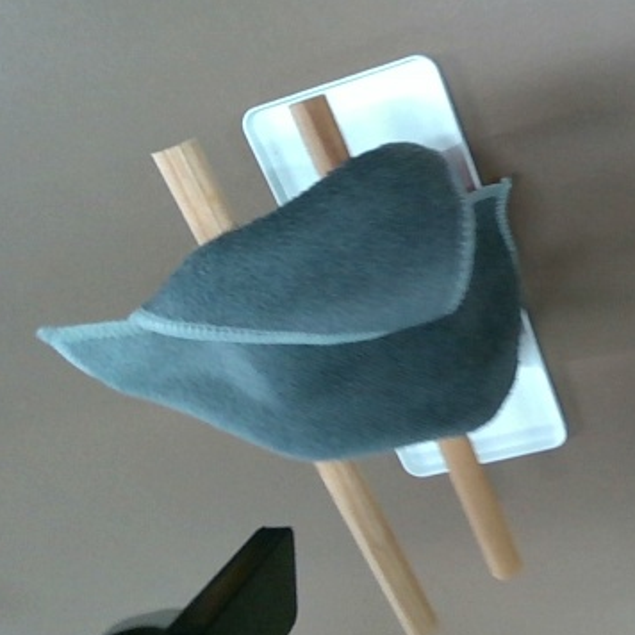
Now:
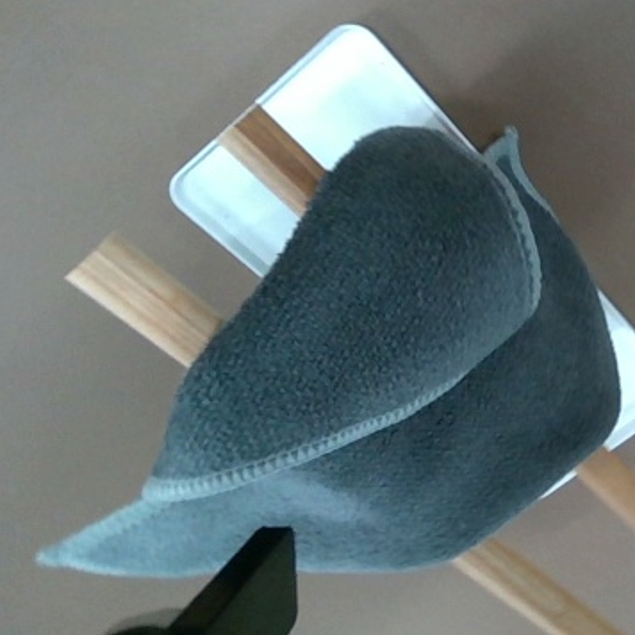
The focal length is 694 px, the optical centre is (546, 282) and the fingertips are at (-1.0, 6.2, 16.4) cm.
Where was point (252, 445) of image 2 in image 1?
[217, 314]
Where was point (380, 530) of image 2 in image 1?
[276, 415]
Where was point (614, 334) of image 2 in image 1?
[525, 367]
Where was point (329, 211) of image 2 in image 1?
[338, 184]
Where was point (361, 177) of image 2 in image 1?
[370, 171]
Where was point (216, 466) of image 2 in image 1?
[187, 318]
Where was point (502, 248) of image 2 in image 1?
[443, 258]
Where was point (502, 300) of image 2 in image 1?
[428, 294]
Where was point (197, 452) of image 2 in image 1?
[179, 303]
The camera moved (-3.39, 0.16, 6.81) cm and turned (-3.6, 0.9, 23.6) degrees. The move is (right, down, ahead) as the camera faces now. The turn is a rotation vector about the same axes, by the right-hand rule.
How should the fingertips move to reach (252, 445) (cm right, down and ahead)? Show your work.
Match in image 1: (217, 314)
Lens distortion: small
Corrected for the turn = (217, 314) rotated by (3.6, -0.9, -23.6) degrees = (238, 403)
Disparity in y = 403 − 445 = -42 px
Pixels from centre = 403 − 282 = 121 px
Depth = (focal length × move down − pixels from centre × move ahead) / disparity = (694 × 0.16 − 121 × 6.81) / (-42) = (111.04 − 824.01) / (-42) = -712.97 / (-42) = 17.0 cm
Right of the camera = (x − centre x) × depth / focal length = (252 − 546) × 17.0 / 694 = -7.2 cm
Down from the camera = (y − centre y) × depth / focal length = (445 − 282) × 17.0 / 694 = 4.0 cm
Offset = (right, down, depth) − fingertips = (-7.2, 4.0, 17.0) − (-1.0, 6.2, 16.4) = (-6.2, -2.2, 0.6) cm
Would closing now pinch that exact spot? no
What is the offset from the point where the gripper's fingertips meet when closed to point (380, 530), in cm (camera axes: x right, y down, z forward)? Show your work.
Match in image 1: (276, 415)
Lens distortion: small
Corrected for the turn = (276, 415) rotated by (3.6, -0.9, -23.6) degrees = (334, 470)
Disparity in y = 470 − 530 = -60 px
Pixels from centre = 470 − 282 = 188 px
Depth = (focal length × move down − pixels from centre × move ahead) / disparity = (694 × 0.16 − 188 × 6.81) / (-60) = (111.04 − 1280.28) / (-60) = -1169.24 / (-60) = 19.5 cm
Right of the camera = (x − centre x) × depth / focal length = (380 − 546) × 19.5 / 694 = -4.7 cm
Down from the camera = (y − centre y) × depth / focal length = (530 − 282) × 19.5 / 694 = 7.0 cm
Offset = (right, down, depth) − fingertips = (-4.7, 7.0, 19.5) − (-1.0, 6.2, 16.4) = (-3.7, 0.8, 3.1) cm
Would closing now pinch that exact spot? no
